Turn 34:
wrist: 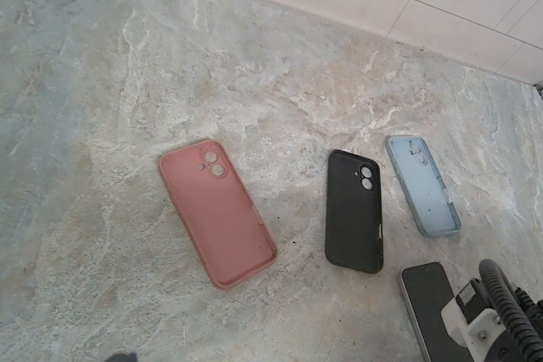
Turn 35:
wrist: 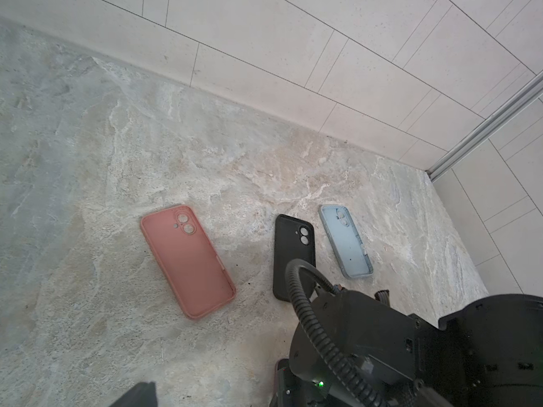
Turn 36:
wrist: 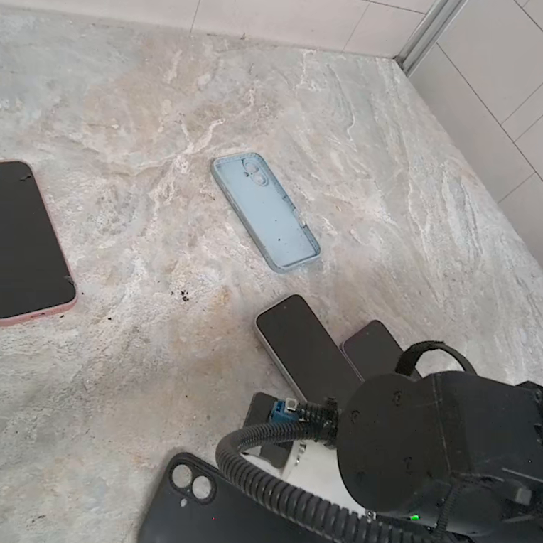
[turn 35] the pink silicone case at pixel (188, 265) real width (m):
0.074
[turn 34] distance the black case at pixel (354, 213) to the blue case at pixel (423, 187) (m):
0.137
